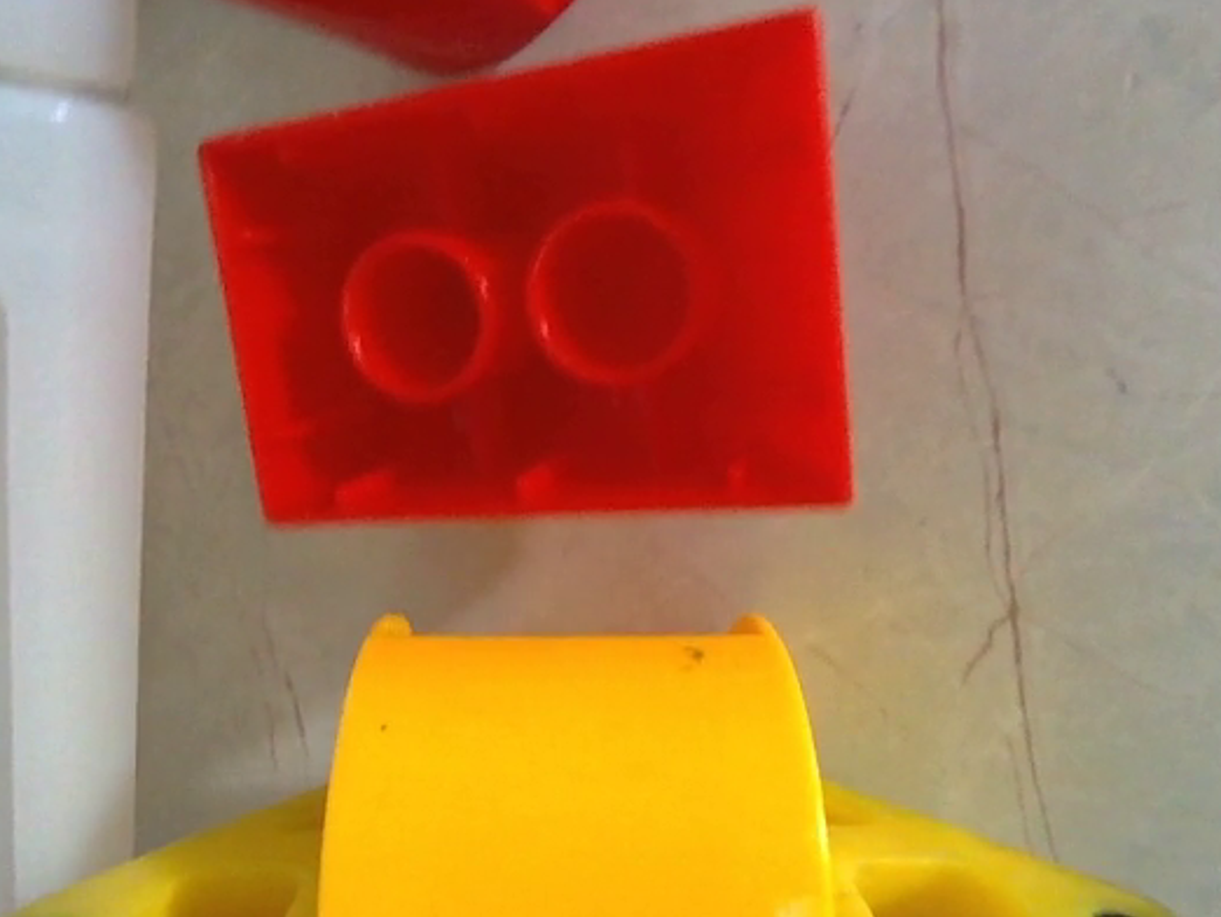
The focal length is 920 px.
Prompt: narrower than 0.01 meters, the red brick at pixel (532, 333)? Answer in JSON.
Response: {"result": false}

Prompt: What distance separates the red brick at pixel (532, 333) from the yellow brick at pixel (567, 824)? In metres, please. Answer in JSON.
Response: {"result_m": 0.035}

